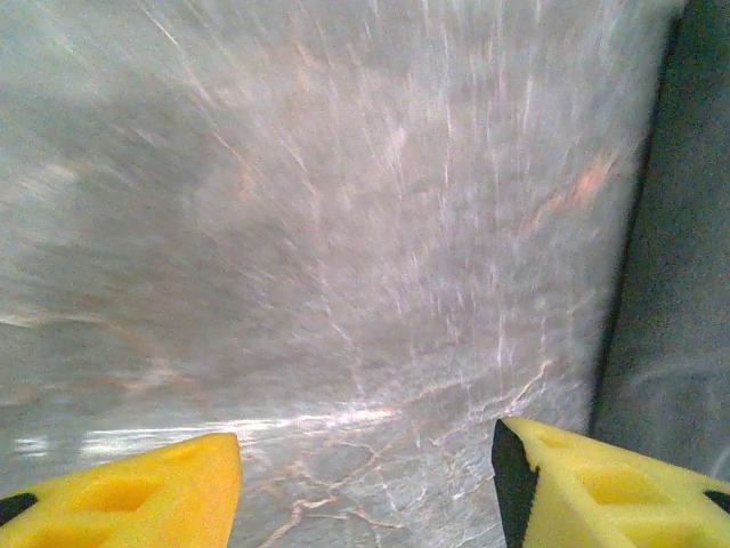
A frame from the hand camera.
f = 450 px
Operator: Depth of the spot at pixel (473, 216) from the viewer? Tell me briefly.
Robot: Approximately 14.4 centimetres.
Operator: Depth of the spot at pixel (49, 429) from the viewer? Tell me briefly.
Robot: Approximately 10.7 centimetres.
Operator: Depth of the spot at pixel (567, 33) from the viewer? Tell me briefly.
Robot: Approximately 14.2 centimetres.
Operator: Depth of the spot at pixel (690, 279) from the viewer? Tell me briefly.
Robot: Approximately 17.0 centimetres.
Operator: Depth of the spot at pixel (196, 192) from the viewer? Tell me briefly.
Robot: Approximately 10.8 centimetres.
